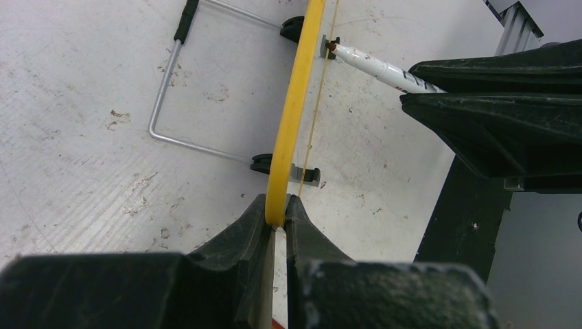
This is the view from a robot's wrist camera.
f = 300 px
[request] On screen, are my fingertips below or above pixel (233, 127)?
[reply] below
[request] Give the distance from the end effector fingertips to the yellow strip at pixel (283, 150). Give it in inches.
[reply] 2.4 inches
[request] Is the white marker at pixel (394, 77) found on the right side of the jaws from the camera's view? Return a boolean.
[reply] true
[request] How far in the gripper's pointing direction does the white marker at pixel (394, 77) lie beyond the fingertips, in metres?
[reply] 0.050 metres
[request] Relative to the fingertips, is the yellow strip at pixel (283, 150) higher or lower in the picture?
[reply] higher
